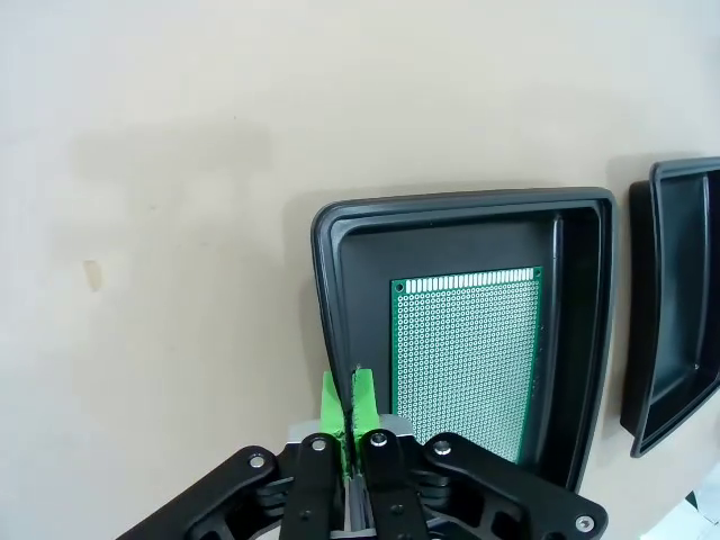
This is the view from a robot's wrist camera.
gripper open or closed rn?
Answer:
Nearly closed, on the rim.
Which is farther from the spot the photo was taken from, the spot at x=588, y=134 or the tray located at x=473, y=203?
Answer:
the spot at x=588, y=134
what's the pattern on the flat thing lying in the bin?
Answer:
A grid of small holes.
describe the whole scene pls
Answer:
A black gripper with green fingertips is at the rim of a black tray on a pale tabletop. A green perforated circuit board lies in the tray. Another black tray is partly visible at the right edge.
